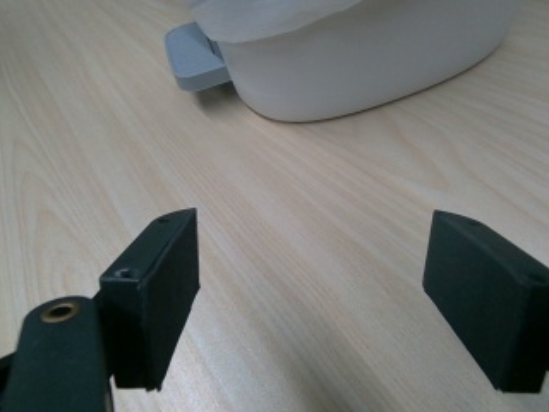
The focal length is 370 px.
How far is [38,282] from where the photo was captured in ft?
0.605

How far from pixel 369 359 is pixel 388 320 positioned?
1.7 cm

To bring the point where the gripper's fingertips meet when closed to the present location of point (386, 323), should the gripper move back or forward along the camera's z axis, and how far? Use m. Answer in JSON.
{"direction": "forward", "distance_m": 0.030}

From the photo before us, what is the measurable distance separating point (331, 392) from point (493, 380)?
0.069m

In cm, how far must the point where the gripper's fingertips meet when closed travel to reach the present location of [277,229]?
6.5

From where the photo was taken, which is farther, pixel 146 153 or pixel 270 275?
pixel 146 153

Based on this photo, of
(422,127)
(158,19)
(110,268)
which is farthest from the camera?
(158,19)

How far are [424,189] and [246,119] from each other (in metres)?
0.113

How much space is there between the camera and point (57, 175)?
0.231 m

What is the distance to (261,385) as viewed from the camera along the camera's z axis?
0.137m

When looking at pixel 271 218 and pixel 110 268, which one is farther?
pixel 271 218

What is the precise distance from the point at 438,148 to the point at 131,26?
0.293 m

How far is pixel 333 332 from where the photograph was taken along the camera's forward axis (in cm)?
14.4

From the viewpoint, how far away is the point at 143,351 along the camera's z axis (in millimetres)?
68

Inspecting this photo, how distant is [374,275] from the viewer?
0.154m

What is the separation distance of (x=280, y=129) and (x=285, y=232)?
72 mm

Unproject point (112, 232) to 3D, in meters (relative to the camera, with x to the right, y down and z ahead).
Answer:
(-0.085, 0.014, 0.195)

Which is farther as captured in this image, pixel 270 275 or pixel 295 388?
pixel 270 275

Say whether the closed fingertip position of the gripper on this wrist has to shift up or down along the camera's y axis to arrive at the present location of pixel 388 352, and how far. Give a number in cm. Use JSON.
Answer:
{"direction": "down", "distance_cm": 4.5}

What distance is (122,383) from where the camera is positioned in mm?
69

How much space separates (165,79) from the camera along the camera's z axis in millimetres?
272

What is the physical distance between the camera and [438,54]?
19.7cm

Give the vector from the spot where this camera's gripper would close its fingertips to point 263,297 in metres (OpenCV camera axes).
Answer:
(-0.014, 0.030, 0.045)

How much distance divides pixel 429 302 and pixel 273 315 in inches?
2.42

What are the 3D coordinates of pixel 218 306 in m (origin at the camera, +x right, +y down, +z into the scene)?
(-0.024, 0.043, 0.159)

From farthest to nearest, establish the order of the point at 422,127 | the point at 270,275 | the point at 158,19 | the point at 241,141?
the point at 158,19 > the point at 241,141 > the point at 422,127 > the point at 270,275

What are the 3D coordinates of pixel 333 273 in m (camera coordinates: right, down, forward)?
(0.025, 0.029, 0.158)
